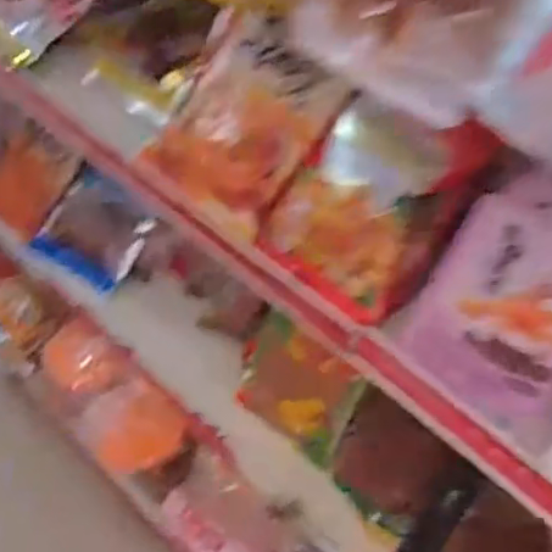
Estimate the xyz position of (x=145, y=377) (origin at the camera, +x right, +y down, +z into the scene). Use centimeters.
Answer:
(-19.4, 15.0, 103.6)

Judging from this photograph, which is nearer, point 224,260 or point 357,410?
point 224,260

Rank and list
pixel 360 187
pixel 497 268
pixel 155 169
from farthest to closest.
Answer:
pixel 155 169
pixel 360 187
pixel 497 268

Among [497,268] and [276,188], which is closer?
[497,268]

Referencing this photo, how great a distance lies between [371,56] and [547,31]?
0.487ft

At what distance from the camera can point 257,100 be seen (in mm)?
760

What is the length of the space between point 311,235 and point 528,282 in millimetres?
216

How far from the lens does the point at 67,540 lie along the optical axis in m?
1.79

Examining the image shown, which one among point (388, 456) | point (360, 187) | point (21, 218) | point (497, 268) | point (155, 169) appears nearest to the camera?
point (497, 268)

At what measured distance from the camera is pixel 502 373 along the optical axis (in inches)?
22.75

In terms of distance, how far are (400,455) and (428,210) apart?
372mm

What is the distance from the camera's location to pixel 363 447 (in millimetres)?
910

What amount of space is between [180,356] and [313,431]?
0.28 metres

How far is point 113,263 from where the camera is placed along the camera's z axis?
1141mm

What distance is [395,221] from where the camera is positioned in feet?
2.17

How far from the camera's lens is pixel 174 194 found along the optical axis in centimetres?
75.9

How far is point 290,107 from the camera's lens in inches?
28.56

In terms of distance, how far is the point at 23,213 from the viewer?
1236 millimetres

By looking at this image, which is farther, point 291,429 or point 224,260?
point 291,429

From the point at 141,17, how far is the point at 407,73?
0.64 meters

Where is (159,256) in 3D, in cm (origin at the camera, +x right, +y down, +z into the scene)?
(-18.6, -3.0, 111.7)

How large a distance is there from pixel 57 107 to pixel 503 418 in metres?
0.64

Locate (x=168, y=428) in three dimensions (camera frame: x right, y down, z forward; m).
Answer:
(-0.167, 0.237, 1.083)
